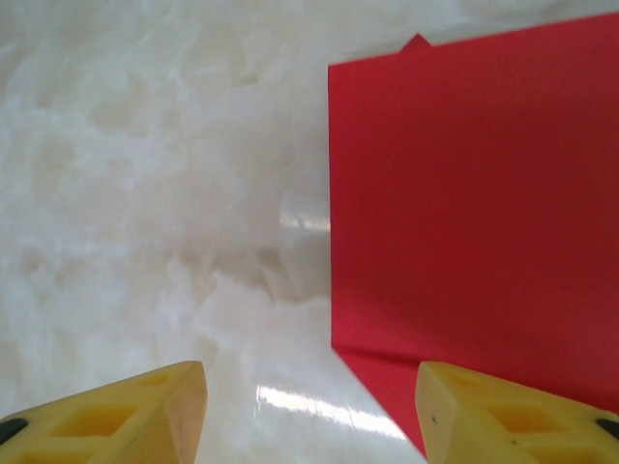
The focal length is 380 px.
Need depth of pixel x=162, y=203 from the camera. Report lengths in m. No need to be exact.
0.16
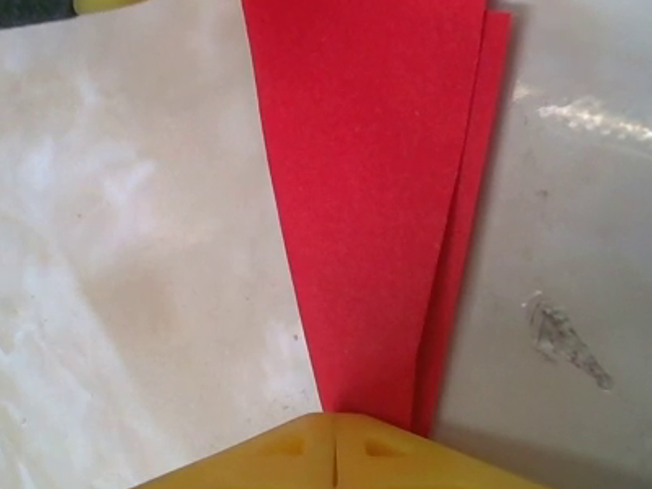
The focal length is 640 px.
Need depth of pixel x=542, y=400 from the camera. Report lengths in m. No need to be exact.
0.08
